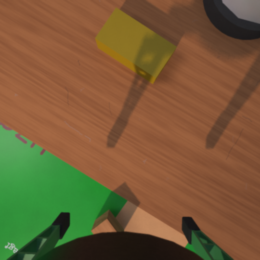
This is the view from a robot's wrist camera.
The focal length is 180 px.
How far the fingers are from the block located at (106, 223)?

about 3.0 centimetres

